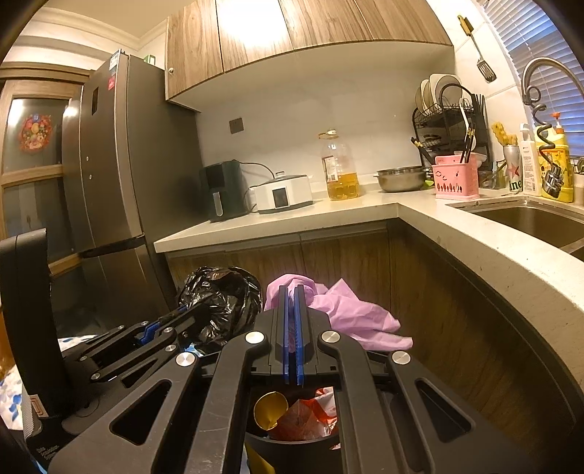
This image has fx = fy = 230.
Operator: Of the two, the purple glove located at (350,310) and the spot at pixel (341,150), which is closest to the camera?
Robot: the purple glove located at (350,310)
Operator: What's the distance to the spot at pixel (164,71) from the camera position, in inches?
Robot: 34.7 inches
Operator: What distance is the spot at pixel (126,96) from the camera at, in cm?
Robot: 66.4 centimetres
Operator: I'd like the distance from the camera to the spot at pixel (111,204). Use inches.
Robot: 28.8 inches
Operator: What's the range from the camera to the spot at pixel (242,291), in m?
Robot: 0.189 metres
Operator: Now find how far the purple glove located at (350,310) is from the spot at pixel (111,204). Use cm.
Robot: 101.5 centimetres
